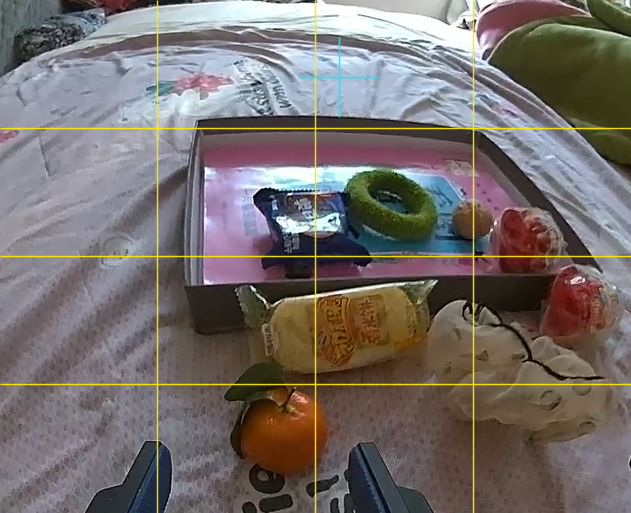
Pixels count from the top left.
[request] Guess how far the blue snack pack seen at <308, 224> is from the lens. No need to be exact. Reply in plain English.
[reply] Close to 26 cm.
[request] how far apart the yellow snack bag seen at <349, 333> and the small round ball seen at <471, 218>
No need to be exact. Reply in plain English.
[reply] Looks like 16 cm.
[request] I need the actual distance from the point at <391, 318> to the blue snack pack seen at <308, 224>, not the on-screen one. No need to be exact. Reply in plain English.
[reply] approx 9 cm
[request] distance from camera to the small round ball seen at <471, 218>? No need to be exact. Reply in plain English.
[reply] Maybe 31 cm.
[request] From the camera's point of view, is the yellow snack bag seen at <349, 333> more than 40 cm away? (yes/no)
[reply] no
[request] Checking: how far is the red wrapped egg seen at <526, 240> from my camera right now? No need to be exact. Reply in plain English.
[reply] 25 cm, roughly.
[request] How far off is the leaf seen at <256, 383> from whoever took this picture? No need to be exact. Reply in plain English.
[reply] The depth is 18 cm.
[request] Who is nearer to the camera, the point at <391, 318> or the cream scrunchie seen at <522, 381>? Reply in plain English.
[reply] The cream scrunchie seen at <522, 381> is the nearer one.
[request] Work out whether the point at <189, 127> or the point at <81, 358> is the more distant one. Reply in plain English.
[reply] The point at <189, 127> is farther.
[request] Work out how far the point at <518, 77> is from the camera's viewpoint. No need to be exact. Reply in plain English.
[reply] The depth is 72 cm.
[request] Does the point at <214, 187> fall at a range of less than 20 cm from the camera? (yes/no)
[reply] no
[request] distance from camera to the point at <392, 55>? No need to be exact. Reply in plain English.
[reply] Around 72 cm.
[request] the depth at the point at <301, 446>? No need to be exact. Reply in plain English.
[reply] I'd estimate 16 cm.
